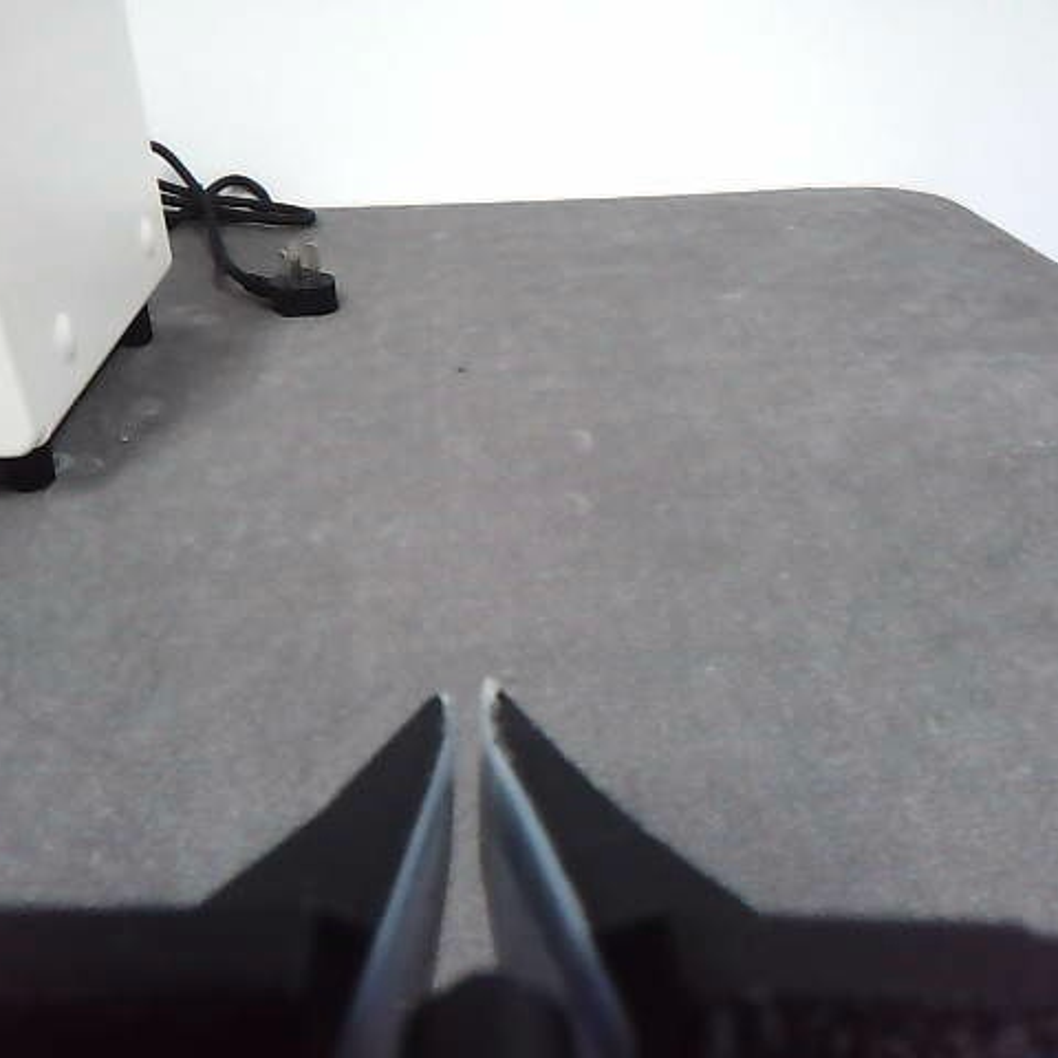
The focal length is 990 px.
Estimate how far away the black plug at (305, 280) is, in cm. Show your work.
Real span ≈ 3.3 cm
Opposite edges: (274, 284), (333, 277)
Span in pixels = √((333 - 274)² + (284 - 277)²) = 59 px
Distance = focal length × real span / span in pixels = 990 × 3.3 / 59 = 55.4 cm
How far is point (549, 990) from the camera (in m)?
0.09
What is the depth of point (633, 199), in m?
0.75
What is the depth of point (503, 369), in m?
0.51
